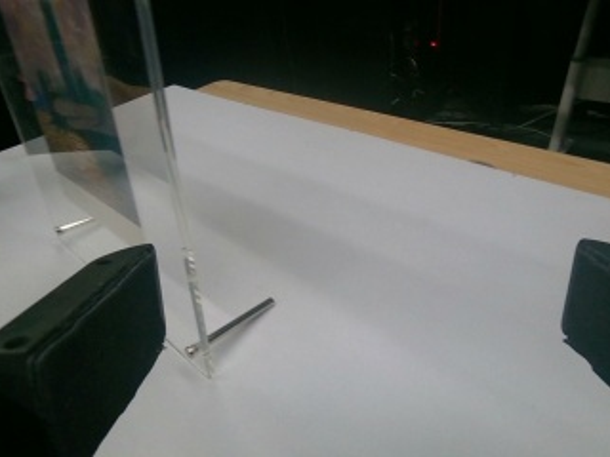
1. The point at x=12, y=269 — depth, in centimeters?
The point at x=12, y=269 sits about 37 cm away.
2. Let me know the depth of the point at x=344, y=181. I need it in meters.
It's 0.42 m away.
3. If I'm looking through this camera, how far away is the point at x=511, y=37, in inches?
61 in, roughly.
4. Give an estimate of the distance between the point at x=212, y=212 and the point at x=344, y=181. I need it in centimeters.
Approximately 13 cm.
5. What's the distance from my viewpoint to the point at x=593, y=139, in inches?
Somewhere near 65 in.
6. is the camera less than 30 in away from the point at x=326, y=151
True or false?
true
